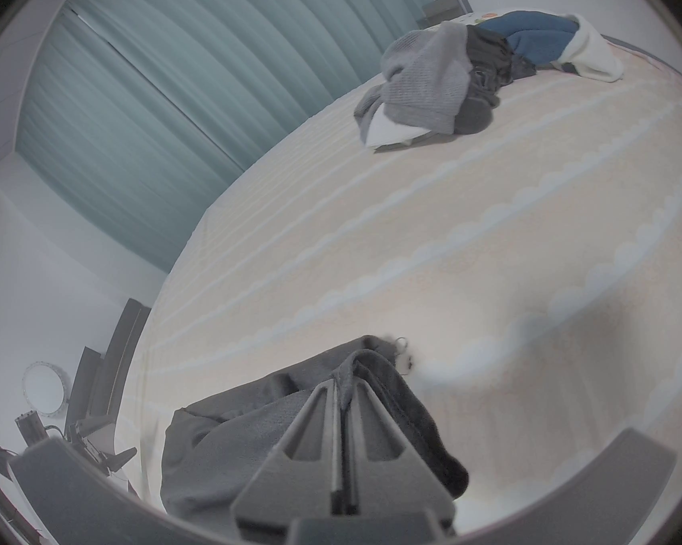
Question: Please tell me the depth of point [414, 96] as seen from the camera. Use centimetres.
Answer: around 16.6 cm

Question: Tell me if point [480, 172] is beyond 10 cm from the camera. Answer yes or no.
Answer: yes

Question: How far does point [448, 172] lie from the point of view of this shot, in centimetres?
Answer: around 16.9 cm

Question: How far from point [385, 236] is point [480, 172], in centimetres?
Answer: around 10.2 cm

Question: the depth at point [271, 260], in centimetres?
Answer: around 26.4 cm

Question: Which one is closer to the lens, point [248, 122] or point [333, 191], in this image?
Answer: point [333, 191]

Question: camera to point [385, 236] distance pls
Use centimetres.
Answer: around 17.1 cm

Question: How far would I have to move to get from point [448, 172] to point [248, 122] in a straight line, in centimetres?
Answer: around 143.7 cm

